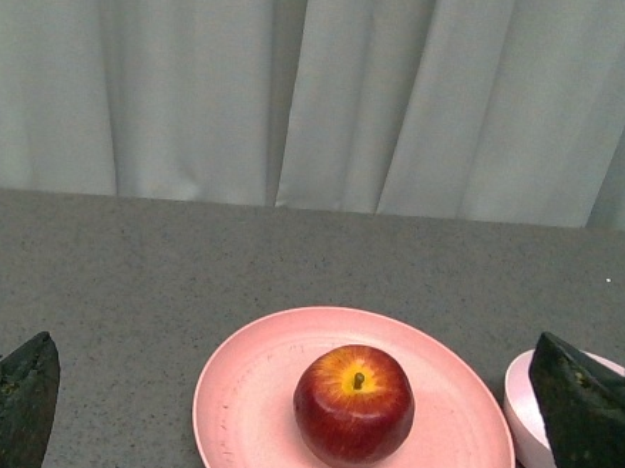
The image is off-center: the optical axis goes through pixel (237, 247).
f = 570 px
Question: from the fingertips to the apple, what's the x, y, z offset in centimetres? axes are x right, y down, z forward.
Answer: (6.6, 7.7, 26.6)

